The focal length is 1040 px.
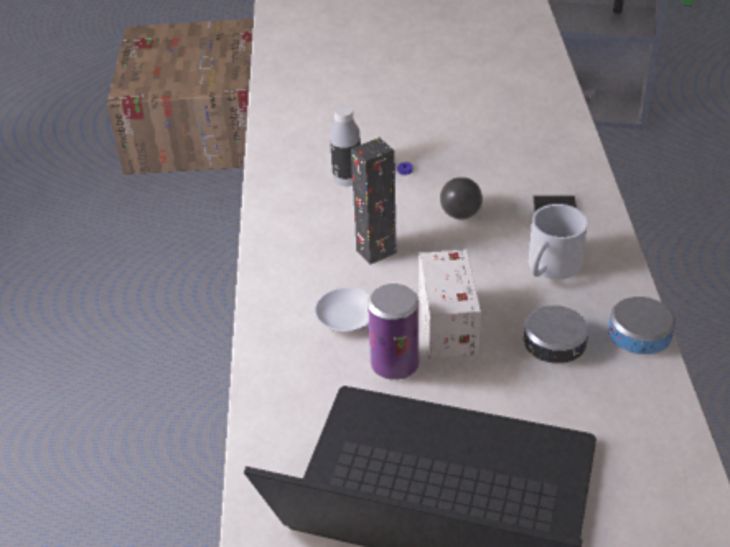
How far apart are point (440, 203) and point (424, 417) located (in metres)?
0.418

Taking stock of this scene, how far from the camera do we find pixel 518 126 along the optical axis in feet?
6.001

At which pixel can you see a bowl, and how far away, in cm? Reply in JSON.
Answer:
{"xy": [341, 308], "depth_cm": 149.4}

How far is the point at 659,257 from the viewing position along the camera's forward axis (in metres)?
2.724

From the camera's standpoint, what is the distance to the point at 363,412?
4.386 feet

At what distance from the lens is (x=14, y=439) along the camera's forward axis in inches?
92.19

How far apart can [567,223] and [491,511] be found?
0.507 meters

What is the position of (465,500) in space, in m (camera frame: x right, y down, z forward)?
(0.118, 0.267, 1.230)

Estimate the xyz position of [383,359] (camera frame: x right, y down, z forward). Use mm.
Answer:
(24, 113, 1367)

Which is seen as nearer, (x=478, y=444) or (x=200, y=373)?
(x=478, y=444)

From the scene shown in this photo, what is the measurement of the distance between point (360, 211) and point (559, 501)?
1.711 ft

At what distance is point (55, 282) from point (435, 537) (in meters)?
1.904

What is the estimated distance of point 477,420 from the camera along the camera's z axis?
132.1 centimetres

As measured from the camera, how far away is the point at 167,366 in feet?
8.185

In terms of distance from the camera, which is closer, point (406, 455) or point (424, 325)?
point (406, 455)

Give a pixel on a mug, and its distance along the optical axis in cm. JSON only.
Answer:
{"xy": [557, 251], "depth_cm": 149.5}

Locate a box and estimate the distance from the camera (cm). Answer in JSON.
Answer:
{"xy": [374, 200], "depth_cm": 149.4}

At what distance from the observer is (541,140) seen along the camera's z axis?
1793mm

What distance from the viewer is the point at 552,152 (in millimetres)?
1767

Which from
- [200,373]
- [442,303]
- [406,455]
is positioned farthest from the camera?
[200,373]
